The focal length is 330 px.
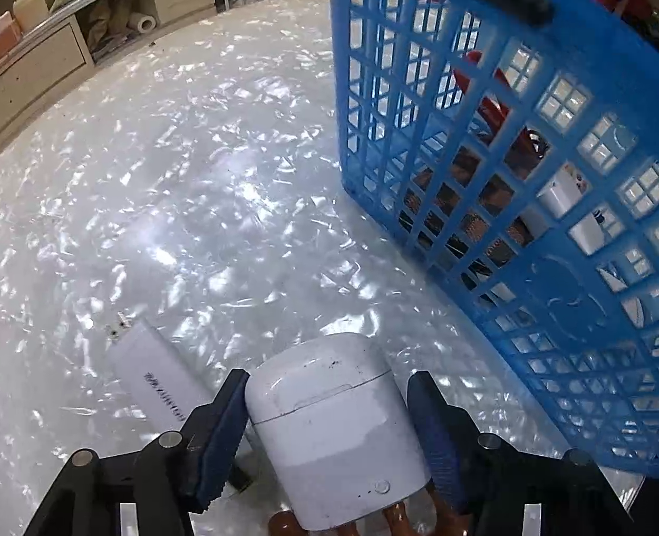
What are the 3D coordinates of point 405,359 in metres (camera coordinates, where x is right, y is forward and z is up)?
(0.033, 0.135, -0.039)

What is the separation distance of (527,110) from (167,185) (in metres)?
0.178

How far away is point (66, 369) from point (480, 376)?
0.683 feet

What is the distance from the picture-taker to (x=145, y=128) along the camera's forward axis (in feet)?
0.622

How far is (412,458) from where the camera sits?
80 millimetres

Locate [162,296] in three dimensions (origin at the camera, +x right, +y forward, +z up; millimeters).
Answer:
(-80, 141, -12)

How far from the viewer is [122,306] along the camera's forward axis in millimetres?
138

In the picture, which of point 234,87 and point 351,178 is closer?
point 351,178

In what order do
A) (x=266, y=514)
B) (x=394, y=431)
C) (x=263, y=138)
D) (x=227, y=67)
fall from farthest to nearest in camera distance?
(x=227, y=67)
(x=263, y=138)
(x=266, y=514)
(x=394, y=431)

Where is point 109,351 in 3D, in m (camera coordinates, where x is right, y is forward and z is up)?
(-0.108, 0.128, -0.038)

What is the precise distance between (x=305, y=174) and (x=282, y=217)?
0.030m

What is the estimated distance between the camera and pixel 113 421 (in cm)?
11.4

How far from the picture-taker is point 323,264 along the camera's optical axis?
151 millimetres

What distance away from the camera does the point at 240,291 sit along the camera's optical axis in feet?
0.472

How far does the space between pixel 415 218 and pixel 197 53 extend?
26.5cm

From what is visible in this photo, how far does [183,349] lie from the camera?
131 millimetres

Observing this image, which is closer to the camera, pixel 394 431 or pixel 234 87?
pixel 394 431

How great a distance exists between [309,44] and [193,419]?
0.292 meters

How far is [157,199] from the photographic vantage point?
0.537 ft

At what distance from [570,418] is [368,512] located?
100 millimetres

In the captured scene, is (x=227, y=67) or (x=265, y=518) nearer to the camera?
(x=265, y=518)

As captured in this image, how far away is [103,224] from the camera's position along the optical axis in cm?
15.6

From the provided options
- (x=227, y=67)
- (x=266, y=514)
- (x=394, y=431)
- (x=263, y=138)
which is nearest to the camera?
(x=394, y=431)
